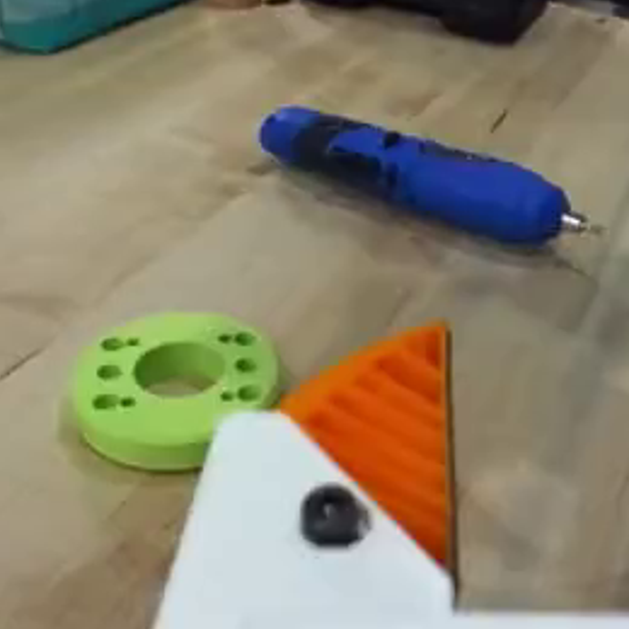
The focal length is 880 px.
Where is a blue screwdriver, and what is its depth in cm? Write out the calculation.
Pixel: (480, 192)
Edges: (420, 210), (439, 143)
Size in pixels = sqrt((439 - 420)**2 + (210 - 143)**2) = 70 px
Real size ~ 4.4 cm
Depth = focal length * real size / size in pixels = 880 * 4.4 / 70 = 55.3 cm
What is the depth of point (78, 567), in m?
0.324
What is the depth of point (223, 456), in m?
0.144
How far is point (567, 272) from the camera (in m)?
0.523
